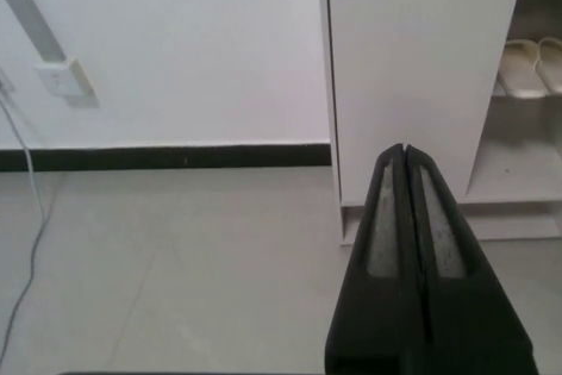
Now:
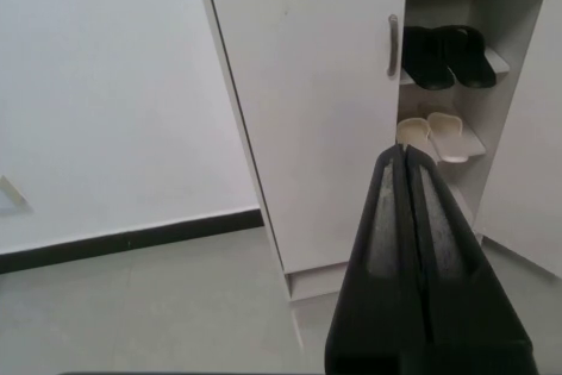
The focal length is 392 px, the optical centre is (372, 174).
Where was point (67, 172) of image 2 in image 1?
[136, 64]
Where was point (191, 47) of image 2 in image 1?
out of view
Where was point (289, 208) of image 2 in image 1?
[364, 109]
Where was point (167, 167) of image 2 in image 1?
[235, 75]
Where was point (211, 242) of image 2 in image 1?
[268, 173]
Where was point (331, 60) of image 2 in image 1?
out of view
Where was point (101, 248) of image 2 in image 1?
[159, 161]
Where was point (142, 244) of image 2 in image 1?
[198, 164]
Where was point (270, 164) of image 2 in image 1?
[352, 36]
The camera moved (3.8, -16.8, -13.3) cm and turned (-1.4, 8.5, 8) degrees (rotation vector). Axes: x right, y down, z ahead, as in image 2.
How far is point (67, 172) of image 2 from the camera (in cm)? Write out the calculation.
Same point in image 1: (136, 64)
Lens distortion: small
Without the rotation = (136, 64) rotated by (1.4, -8.5, -8) degrees = (30, 83)
Parallax in y = 83 - 172 = -89 px
Pixels from centre = 83 - 174 = -91 px
Depth = (focal length * move down - pixels from centre * move ahead) / parallax = (392 * (-16.8) - (-91) * (-13.3)) / (-89) = (-6585.6 - 1210.3) / (-89) = -7795.9 / (-89) = 87.6 cm
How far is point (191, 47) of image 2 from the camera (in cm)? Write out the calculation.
Same point in image 1: out of view, so can't triangulate
Estimated depth ≈ 75.3 cm
